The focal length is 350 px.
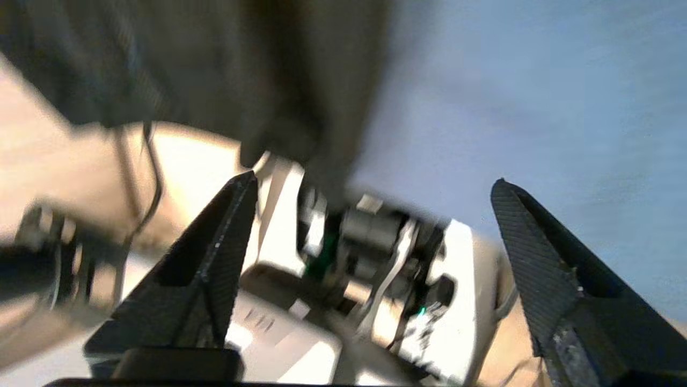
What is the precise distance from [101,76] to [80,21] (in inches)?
1.66

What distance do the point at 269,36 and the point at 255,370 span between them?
264 millimetres

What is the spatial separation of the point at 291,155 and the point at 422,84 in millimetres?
92

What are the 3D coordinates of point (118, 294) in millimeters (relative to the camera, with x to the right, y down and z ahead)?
(-291, 126, 440)

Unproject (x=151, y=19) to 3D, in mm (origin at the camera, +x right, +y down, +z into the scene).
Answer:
(-137, -124, 240)

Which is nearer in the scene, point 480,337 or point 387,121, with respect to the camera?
point 387,121

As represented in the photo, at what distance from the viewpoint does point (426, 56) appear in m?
0.182

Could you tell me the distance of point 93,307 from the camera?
463mm

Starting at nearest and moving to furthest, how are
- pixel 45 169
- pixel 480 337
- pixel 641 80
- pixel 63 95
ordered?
pixel 641 80 → pixel 63 95 → pixel 480 337 → pixel 45 169

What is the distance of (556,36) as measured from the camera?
0.154 meters

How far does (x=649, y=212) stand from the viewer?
175 millimetres

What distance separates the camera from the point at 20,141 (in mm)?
1122

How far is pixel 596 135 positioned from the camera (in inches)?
6.53

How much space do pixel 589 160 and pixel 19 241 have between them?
0.627m

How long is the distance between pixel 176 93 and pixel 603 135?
11.29 inches

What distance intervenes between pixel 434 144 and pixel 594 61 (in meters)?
0.085

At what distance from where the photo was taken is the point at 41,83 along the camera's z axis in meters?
0.314

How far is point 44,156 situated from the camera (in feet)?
3.957

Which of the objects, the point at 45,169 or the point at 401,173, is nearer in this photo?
the point at 401,173

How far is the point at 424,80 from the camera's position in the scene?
0.189 m

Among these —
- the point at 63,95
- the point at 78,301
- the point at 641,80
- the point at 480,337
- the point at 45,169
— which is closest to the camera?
the point at 641,80

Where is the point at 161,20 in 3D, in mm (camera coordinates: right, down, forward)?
(-127, -122, 237)

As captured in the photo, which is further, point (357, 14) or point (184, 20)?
point (184, 20)
